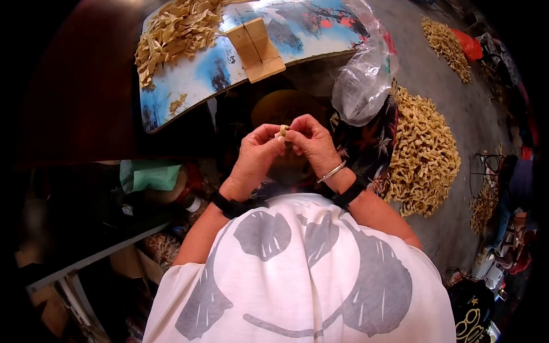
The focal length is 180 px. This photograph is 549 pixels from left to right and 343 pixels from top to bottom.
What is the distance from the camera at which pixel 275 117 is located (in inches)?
28.27

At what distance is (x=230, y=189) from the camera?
29.7cm

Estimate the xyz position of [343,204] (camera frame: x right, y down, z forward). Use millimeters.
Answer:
(131, 61, 312)

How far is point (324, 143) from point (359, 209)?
0.443 feet

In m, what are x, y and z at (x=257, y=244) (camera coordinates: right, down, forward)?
(-0.020, 0.086, 0.196)

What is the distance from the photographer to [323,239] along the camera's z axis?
19.4 centimetres

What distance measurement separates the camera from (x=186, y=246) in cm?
27.7

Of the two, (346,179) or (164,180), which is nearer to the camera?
(346,179)

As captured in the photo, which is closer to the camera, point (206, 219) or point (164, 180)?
point (206, 219)

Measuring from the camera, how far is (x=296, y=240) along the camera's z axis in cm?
19.8

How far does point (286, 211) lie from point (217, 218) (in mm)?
124

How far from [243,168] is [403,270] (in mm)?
282

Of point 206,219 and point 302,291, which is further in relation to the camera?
point 206,219

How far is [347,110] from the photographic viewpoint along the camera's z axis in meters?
0.319

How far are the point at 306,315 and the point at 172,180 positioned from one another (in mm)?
744

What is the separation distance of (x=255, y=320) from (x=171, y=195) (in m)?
0.752

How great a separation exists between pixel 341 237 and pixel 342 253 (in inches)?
1.09

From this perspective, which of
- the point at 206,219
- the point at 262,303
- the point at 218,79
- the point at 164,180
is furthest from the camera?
the point at 164,180

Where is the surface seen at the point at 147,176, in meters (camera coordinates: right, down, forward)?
(-0.491, 0.009, 0.557)

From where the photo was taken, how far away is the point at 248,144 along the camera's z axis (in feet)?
1.026

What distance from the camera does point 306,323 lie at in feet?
0.339

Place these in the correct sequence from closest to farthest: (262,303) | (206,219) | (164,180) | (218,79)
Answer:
(262,303), (206,219), (218,79), (164,180)

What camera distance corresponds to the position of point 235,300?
127 millimetres
